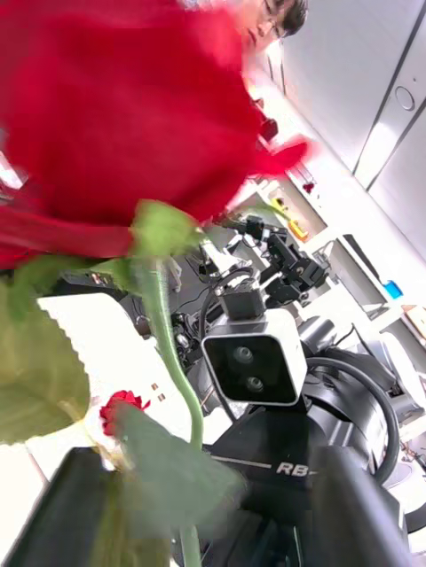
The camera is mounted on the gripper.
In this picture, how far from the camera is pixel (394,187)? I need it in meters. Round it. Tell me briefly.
The depth at pixel (394,187) is 4.5 m.
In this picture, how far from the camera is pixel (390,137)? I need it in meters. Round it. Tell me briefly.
The depth at pixel (390,137) is 3.9 m.
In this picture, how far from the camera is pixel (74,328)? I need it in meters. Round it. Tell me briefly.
The depth at pixel (74,328) is 0.7 m.
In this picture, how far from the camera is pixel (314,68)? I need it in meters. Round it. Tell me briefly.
The depth at pixel (314,68) is 4.4 m.
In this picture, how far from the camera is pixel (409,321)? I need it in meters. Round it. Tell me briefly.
The depth at pixel (409,321) is 4.7 m.
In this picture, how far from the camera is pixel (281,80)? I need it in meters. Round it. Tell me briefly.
The depth at pixel (281,80) is 5.5 m.
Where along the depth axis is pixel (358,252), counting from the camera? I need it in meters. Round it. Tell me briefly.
Measured from the camera, pixel (358,252) is 5.1 m away.
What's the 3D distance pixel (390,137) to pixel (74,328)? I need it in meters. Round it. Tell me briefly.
The estimated distance from pixel (74,328) to pixel (390,137) is 4.3 m.
